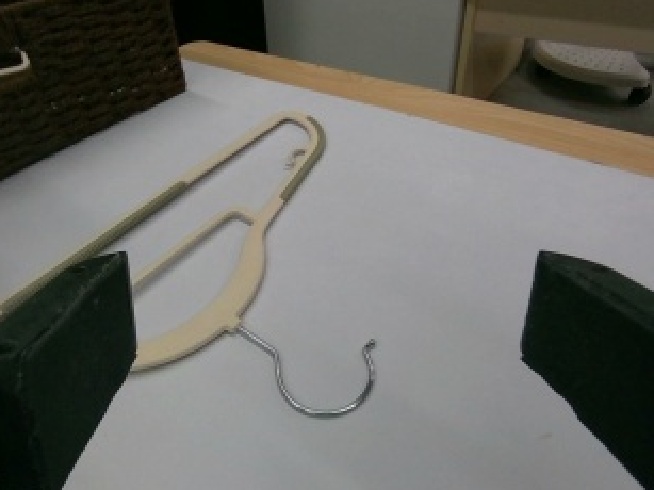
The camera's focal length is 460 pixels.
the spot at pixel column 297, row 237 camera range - 302 millimeters
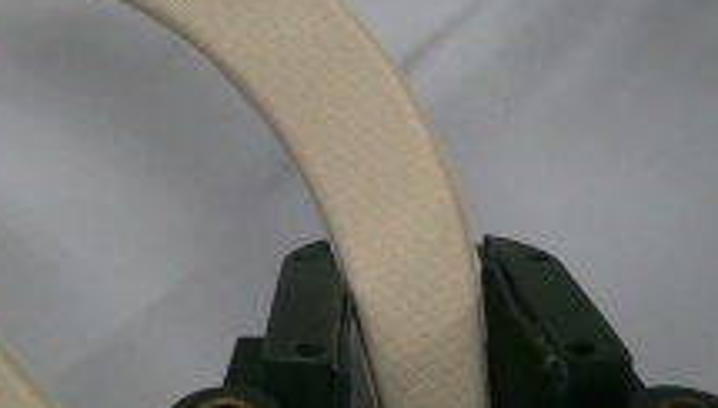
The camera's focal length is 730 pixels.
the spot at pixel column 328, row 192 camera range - 86 millimeters
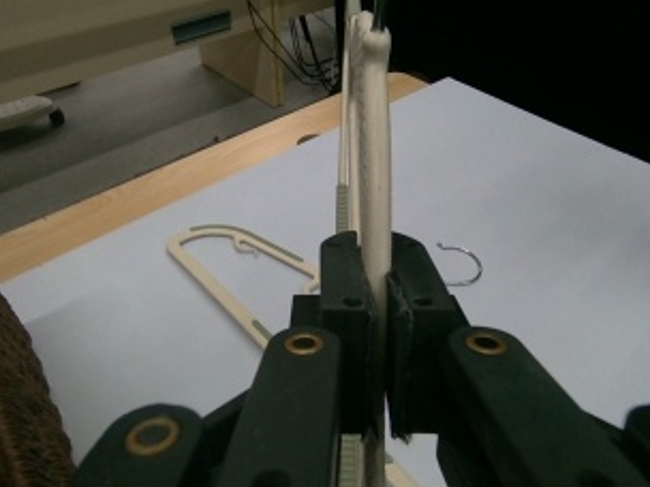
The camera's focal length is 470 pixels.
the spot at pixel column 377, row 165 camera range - 81 millimeters
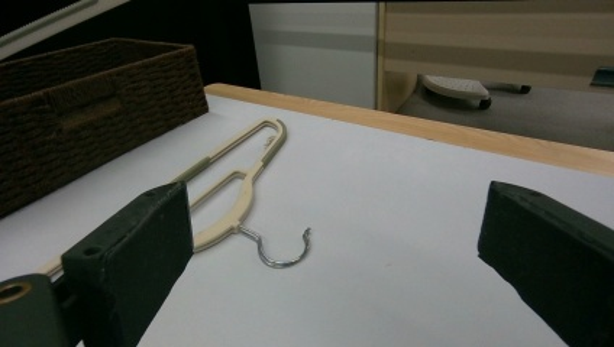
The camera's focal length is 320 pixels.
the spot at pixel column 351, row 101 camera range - 1654 millimeters
